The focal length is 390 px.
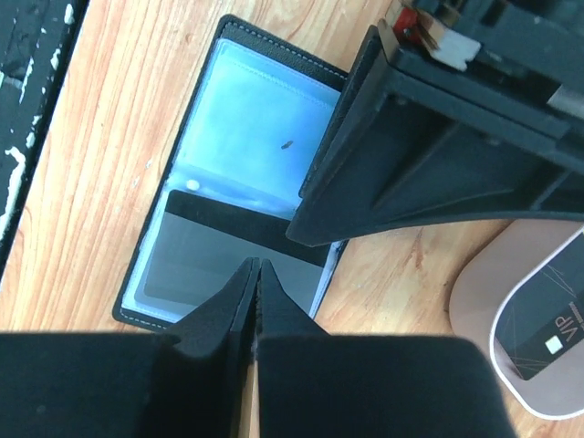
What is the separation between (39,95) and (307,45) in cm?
12.6

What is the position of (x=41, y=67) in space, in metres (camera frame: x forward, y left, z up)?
(0.167, 0.111, 0.068)

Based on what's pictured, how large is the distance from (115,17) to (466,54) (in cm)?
15.2

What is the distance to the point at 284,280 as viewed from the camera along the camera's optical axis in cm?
20.3

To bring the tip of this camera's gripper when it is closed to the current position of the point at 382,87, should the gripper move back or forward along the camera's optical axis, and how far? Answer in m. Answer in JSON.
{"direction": "back", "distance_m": 0.046}

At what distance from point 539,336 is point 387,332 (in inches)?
3.76

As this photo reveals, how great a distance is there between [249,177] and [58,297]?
0.113 m

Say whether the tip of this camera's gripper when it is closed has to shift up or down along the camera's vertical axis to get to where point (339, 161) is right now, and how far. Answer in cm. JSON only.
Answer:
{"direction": "up", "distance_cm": 3.7}

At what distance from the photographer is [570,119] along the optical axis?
0.112m

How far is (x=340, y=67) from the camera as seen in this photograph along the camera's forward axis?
0.199 meters

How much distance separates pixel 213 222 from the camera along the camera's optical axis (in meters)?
0.189

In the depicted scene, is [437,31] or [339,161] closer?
[437,31]

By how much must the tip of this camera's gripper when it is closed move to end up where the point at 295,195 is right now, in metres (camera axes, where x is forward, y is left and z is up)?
(0.049, -0.015, 0.030)

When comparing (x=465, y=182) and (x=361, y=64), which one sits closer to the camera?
(x=465, y=182)

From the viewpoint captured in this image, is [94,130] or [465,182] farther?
[94,130]

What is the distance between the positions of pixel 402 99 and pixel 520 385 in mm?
223

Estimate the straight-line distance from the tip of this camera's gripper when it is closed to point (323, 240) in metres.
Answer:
0.028

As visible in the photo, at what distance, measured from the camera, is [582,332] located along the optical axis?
25.5 cm

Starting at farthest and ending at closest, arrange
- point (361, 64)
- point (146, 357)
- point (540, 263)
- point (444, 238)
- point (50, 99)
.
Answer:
point (444, 238)
point (540, 263)
point (50, 99)
point (361, 64)
point (146, 357)

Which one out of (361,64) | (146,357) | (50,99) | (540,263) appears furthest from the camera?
(540,263)

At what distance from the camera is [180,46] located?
0.179m

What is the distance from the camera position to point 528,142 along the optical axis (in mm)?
105

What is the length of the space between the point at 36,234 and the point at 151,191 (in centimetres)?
5.8

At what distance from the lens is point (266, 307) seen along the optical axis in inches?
3.73

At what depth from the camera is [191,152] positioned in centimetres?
18.3

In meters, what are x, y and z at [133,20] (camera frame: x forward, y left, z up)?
(0.172, 0.071, 0.090)

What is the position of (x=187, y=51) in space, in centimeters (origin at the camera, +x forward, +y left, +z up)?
(18.0, 4.9, 7.8)
